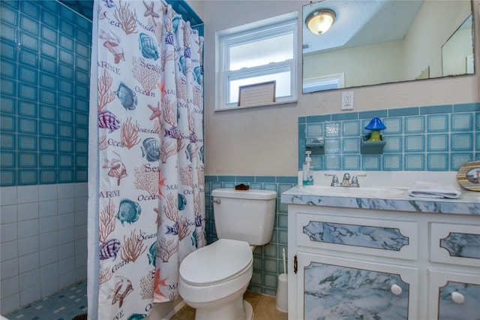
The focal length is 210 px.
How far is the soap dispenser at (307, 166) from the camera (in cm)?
139.1
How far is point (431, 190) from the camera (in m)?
0.875
